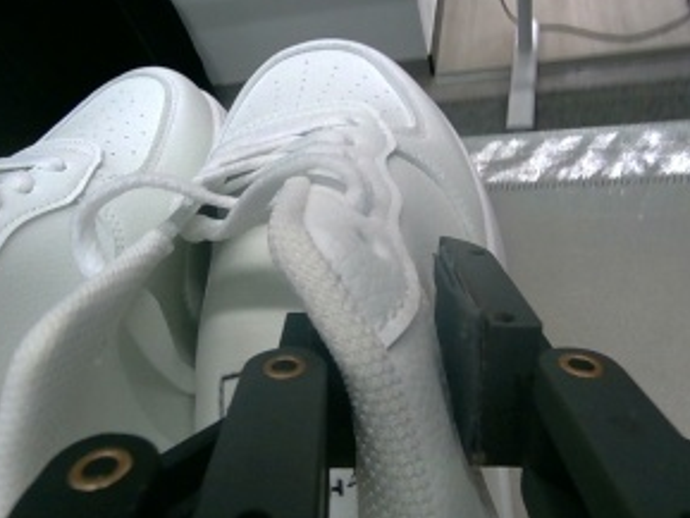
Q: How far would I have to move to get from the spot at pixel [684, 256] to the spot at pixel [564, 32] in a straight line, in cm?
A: 167.7cm
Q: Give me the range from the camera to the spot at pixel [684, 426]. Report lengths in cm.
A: 14.1cm
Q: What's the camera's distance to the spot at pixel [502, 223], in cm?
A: 19.7cm
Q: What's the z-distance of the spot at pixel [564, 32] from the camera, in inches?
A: 62.2in
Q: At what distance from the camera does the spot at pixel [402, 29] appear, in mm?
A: 1524mm
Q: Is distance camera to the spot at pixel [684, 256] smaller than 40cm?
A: yes
